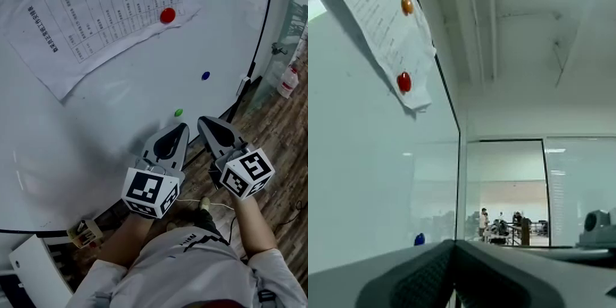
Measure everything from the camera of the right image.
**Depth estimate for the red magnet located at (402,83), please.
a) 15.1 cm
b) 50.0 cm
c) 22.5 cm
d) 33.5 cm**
c) 22.5 cm

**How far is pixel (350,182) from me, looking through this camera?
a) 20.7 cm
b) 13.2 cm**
b) 13.2 cm

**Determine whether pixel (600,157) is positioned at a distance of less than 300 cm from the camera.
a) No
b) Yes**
b) Yes

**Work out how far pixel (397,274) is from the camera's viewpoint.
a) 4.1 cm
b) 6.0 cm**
b) 6.0 cm

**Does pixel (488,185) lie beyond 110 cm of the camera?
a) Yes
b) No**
a) Yes

